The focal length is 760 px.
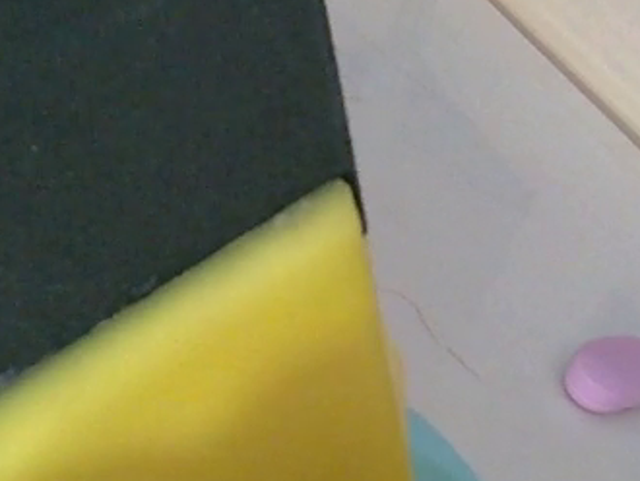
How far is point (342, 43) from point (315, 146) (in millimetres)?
648

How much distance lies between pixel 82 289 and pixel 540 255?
505mm

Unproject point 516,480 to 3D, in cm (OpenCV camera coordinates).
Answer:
(10.3, 12.5, 38.9)

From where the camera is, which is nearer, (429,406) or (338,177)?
(338,177)

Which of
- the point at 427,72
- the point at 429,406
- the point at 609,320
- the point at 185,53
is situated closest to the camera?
the point at 185,53

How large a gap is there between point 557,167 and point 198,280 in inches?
23.42

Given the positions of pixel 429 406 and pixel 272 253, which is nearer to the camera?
pixel 272 253

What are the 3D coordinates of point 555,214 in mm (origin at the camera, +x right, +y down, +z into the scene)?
(171, -18, 565)

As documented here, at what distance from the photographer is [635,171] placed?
63.1cm

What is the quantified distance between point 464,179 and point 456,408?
0.691 ft

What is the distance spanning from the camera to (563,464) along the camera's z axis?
40.3 centimetres

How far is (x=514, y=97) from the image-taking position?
26.57 inches

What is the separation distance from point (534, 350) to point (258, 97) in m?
0.44

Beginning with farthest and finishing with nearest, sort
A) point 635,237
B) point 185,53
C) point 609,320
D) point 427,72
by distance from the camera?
point 427,72 > point 635,237 > point 609,320 > point 185,53

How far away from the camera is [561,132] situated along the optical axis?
25.58 inches

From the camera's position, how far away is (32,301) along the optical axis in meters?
0.05

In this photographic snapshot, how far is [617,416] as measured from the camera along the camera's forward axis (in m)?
0.44

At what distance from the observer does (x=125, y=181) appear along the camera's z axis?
0.159ft

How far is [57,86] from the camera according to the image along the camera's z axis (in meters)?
0.05

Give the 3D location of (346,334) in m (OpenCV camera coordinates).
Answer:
(0.002, 0.006, 0.052)

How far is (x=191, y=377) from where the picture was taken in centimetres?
5.0

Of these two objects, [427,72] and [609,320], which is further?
[427,72]
